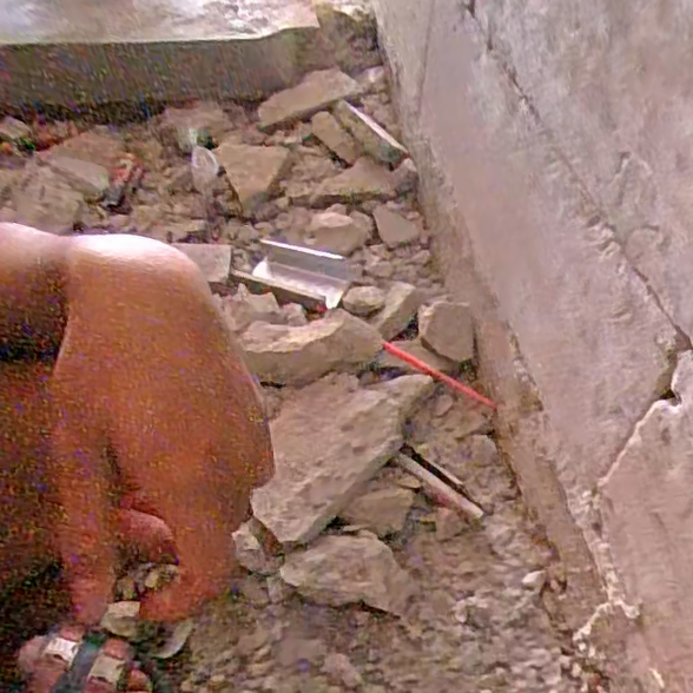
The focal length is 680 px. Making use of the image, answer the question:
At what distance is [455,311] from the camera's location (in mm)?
840

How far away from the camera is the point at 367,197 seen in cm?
102.5

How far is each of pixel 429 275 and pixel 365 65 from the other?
1.416 ft

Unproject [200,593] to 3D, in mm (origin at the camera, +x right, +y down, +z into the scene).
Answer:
(-142, 242, 669)

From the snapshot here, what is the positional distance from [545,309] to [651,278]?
0.16 meters

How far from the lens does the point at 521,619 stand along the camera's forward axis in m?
0.67

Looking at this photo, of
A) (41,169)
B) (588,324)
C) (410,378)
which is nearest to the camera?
(588,324)

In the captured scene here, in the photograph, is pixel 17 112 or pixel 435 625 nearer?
pixel 435 625

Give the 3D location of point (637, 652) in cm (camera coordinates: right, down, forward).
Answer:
(21.7, 22.8, 50.9)

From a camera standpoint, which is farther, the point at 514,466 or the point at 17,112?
the point at 17,112

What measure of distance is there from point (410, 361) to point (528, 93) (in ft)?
1.13

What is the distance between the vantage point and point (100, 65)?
1074 mm

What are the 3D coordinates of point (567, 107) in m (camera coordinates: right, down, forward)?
(0.181, -0.195, 0.558)

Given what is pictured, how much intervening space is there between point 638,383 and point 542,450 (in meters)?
0.19

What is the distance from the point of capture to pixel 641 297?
46.7 cm

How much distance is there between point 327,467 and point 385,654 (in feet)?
0.61

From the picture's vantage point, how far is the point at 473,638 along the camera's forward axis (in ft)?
2.17

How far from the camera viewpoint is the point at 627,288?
48.4 cm

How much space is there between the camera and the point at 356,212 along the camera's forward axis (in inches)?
39.56

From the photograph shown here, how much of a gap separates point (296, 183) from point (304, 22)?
327 millimetres

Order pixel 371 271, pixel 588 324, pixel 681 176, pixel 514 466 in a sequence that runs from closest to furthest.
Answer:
pixel 681 176 → pixel 588 324 → pixel 514 466 → pixel 371 271

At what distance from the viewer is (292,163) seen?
42.97 inches

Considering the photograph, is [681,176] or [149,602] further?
[149,602]
